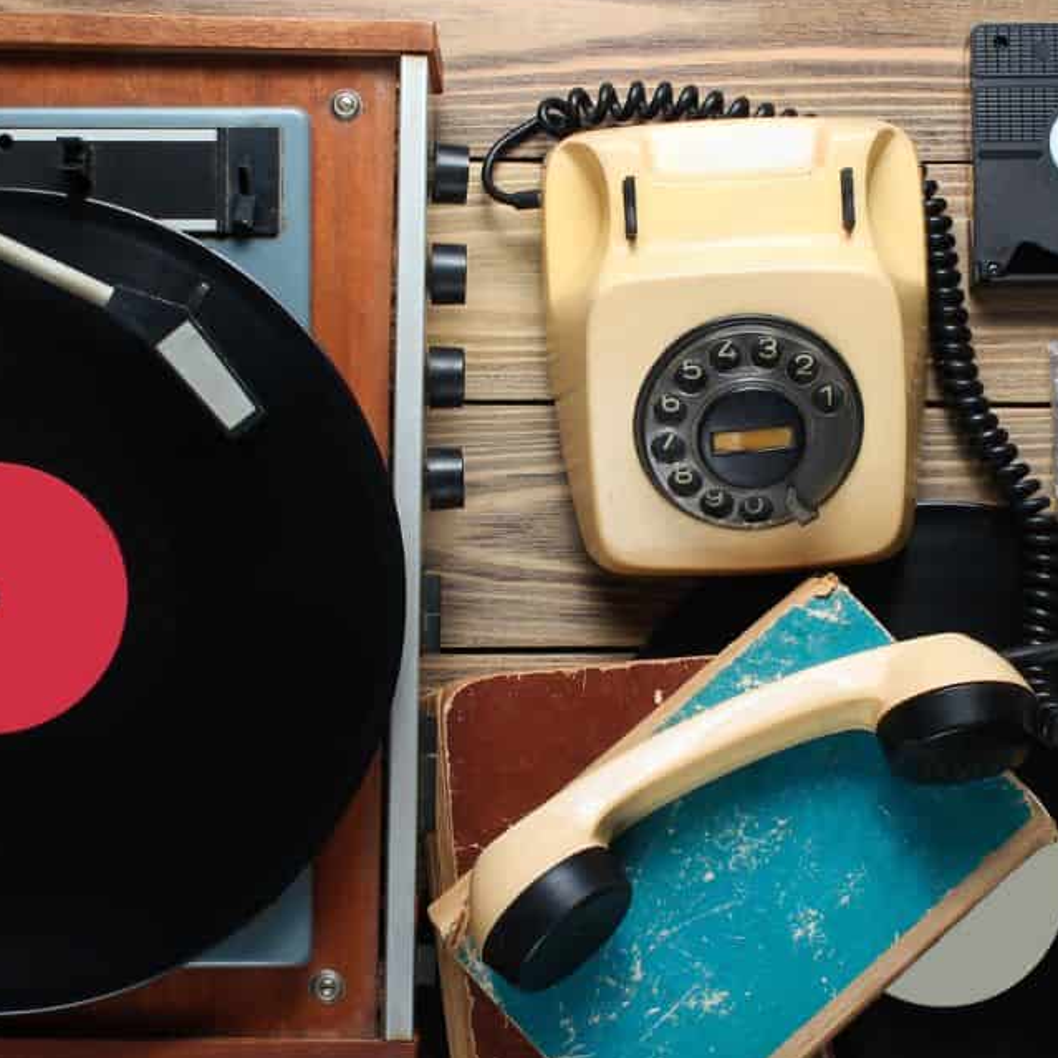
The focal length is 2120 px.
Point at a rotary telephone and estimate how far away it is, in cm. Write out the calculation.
Position in the image: (755, 451)
Opposite edges: (613, 928), (749, 101)
Size in the image = sqrt((749 - 613)^2 + (928 - 101)^2) = 838 px
Actual size ≈ 30.8 cm
Depth = focal length * actual size / size in the image = 2120 * 30.8 / 838 = 77.9 cm
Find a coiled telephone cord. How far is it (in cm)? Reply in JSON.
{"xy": [951, 375], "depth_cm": 84.9}
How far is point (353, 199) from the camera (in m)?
0.720
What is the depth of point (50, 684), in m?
0.683
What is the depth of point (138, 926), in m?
0.688
